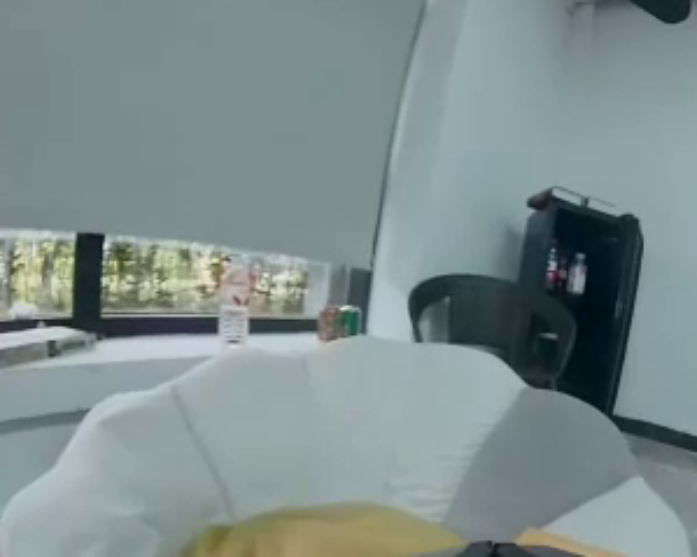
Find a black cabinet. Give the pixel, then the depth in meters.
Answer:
<576, 294>, 1.30 m
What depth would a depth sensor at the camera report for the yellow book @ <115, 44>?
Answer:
No yellow book in view, so I can't say.
